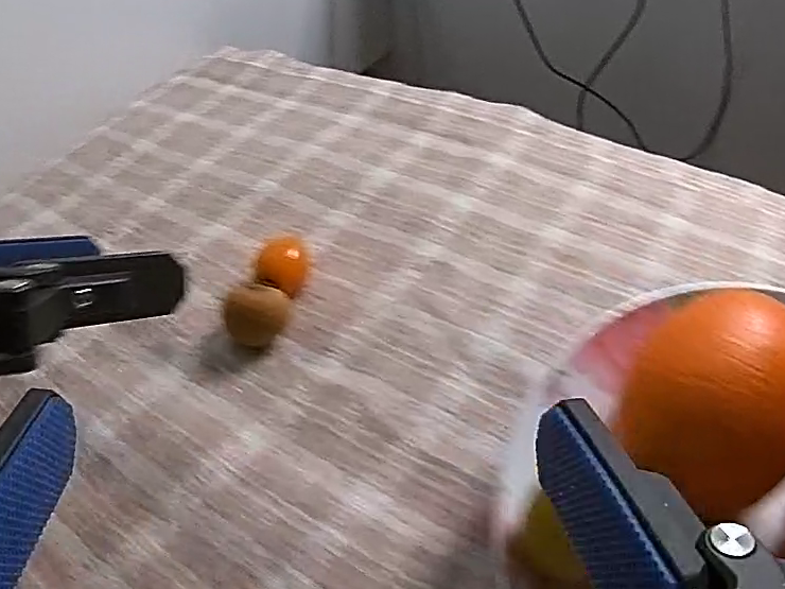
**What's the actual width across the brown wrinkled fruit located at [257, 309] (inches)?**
1.0

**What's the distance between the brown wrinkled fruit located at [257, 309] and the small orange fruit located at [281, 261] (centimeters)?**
2.9

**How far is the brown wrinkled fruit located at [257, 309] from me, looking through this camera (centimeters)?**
25.8

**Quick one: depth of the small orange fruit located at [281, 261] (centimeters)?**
27.9

